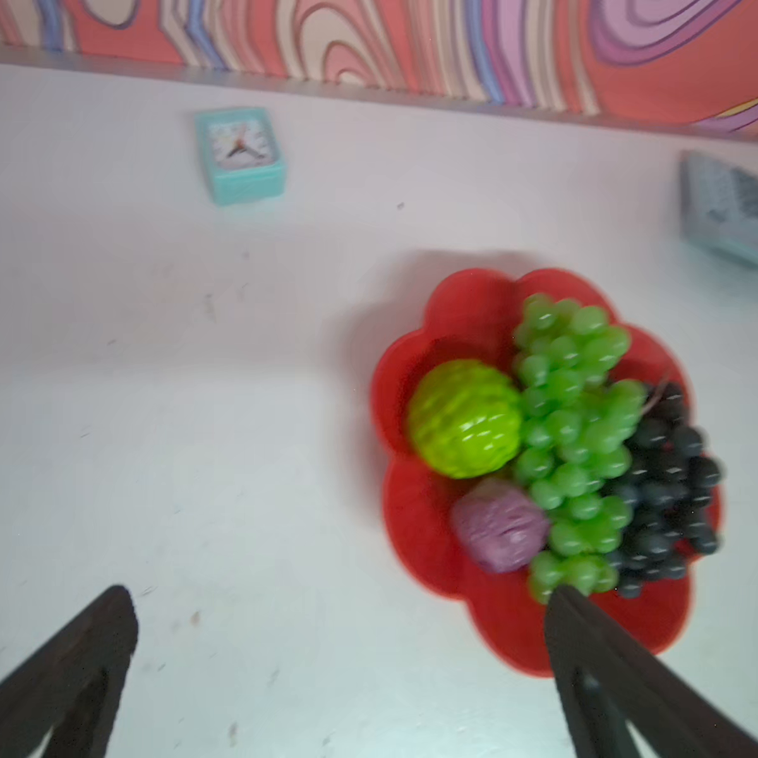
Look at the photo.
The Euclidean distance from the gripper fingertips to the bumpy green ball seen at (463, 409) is 0.195 m.
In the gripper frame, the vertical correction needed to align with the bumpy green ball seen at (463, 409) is 0.053 m down.
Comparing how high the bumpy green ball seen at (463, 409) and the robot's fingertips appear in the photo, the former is higher.
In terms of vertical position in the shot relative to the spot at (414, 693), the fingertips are further up.
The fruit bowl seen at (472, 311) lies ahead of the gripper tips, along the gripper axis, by 0.251 m.
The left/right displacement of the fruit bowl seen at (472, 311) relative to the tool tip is 0.105 m right.
